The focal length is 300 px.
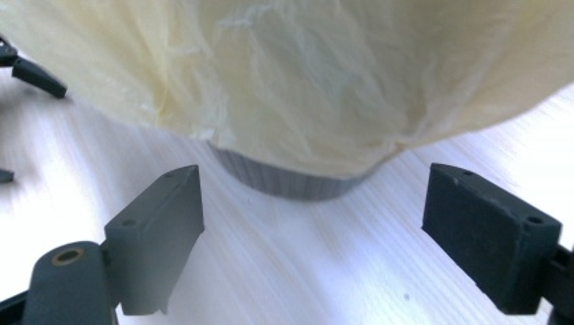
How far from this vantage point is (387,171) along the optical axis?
24.2cm

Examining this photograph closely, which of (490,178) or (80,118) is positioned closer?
(490,178)

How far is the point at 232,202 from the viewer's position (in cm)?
23.1

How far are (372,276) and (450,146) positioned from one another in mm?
134

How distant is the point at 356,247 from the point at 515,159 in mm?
161

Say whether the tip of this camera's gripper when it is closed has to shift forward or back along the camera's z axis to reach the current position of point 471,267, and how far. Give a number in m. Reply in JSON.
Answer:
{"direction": "back", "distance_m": 0.034}

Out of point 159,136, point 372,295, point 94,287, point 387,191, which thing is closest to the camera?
point 94,287

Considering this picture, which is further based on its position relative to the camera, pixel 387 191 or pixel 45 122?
pixel 45 122

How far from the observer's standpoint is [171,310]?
0.195 meters

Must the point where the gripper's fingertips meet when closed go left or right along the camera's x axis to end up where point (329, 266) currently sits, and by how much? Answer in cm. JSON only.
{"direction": "right", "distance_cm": 2.2}

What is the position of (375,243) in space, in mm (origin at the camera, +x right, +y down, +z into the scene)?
(65, 59, 215)

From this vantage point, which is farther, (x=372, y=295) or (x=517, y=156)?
(x=517, y=156)

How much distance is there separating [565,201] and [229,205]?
0.263 meters

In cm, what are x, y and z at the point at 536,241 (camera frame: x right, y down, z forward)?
(5.4, 1.7, 6.3)

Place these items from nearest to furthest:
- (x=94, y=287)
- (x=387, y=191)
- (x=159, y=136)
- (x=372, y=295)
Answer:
(x=94, y=287) < (x=372, y=295) < (x=387, y=191) < (x=159, y=136)

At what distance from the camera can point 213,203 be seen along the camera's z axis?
0.231 meters

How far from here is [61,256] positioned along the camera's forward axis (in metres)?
0.061

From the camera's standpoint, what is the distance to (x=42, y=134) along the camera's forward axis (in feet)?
0.872

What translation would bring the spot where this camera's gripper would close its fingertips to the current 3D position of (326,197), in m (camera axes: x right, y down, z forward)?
(0.023, 0.021, 0.118)

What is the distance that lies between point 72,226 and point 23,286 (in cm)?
4.6

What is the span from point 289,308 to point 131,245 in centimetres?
15.7

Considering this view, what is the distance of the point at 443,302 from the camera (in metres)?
0.195

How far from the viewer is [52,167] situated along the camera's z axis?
0.249 m

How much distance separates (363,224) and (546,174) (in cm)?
16.2

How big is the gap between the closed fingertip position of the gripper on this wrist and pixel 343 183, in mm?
109

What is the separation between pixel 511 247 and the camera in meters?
0.066

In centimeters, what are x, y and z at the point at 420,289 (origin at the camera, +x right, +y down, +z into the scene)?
(9.1, 8.7, 19.9)
